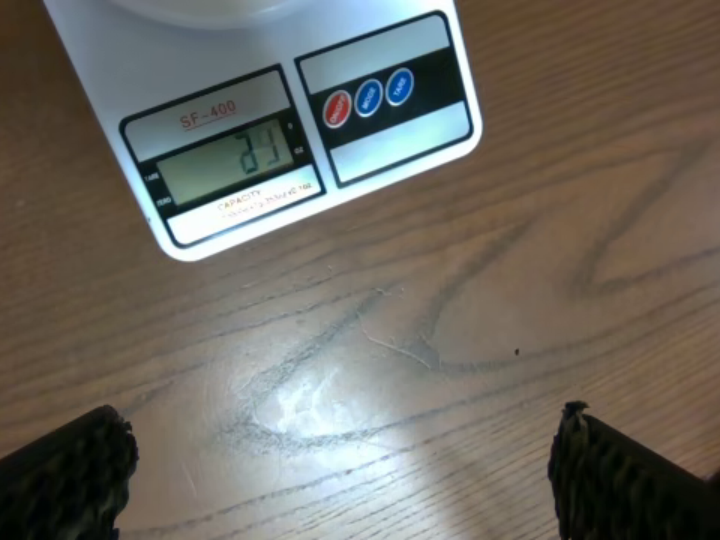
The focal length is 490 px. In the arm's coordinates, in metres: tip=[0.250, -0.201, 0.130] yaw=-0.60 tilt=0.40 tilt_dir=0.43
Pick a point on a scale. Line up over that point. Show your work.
Scale: pixel (272, 113)
Spot straight below the gripper: (282, 309)
Gap right in the image ≈ -0.006 m
Gap up in the image ≈ 0.085 m
Image right, in the arm's axes = (cos(yaw), sin(yaw)) = (cos(-0.60), sin(-0.60)) = (0.825, -0.565)
Image up, in the arm's axes = (-sin(yaw), cos(yaw)) = (0.565, 0.825)
Move = gap right × image right + gap up × image up = -0.006 × (0.825, -0.565) + 0.085 × (0.565, 0.825) = (0.043, 0.074) m
New position = tip + move = (0.250, -0.201) + (0.043, 0.074) = (0.293, -0.127) m
Distance to move = √(0.043² + 0.074²) = 0.086 m
Lined up to begin with (within 0.02 m)? 0.086 ≥ 0.02, so no
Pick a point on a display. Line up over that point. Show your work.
Display: pixel (248, 155)
Spot straight below the gripper: (282, 309)
Gap right in the image ≈ -0.015 m
Gap up in the image ≈ 0.068 m
Image right, in the arm's axes = (cos(yaw), sin(yaw)) = (cos(-0.60), sin(-0.60)) = (0.825, -0.565)
Image up, in the arm's axes = (-sin(yaw), cos(yaw)) = (0.565, 0.825)
Move = gap right × image right + gap up × image up = -0.015 × (0.825, -0.565) + 0.068 × (0.565, 0.825) = (0.026, 0.065) m
New position = tip + move = (0.250, -0.201) + (0.026, 0.065) = (0.276, -0.136) m
Distance to move = √(0.026² + 0.065²) = 0.070 m
Lined up to begin with (within 0.02 m)? 0.070 ≥ 0.02, so no
